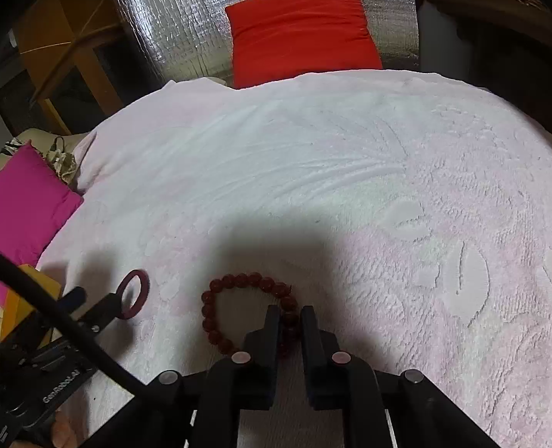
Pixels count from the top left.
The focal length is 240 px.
camera to the surface at 302,65 distance pls
No need to be exact.
50 cm
What's the camera's distance to the surface at 440,116? No need to be exact.
22 cm
Depth estimate for the surface at 231,303, please. No need to be exact.
14 cm
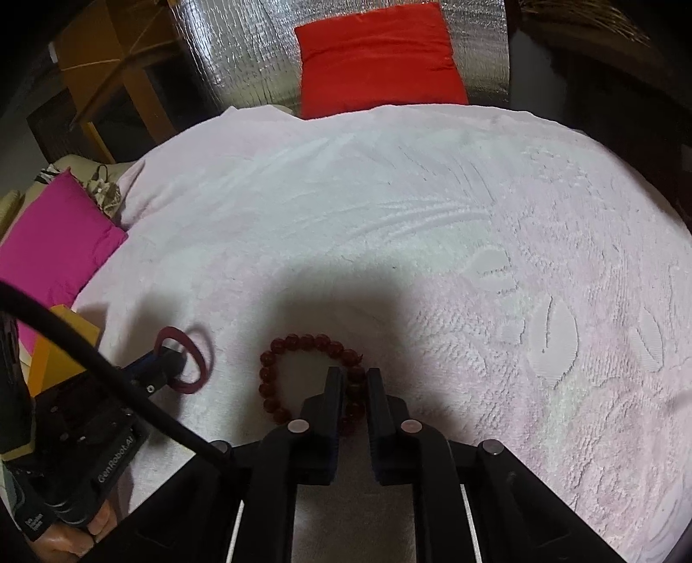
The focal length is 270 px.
camera to the surface at 532,180 distance pls
No need to be exact.
20 cm
What's the camera's distance to the surface at 328,253? No need to be exact.
19 cm
Depth estimate for the surface at 246,132, please. No need to be exact.
39 cm
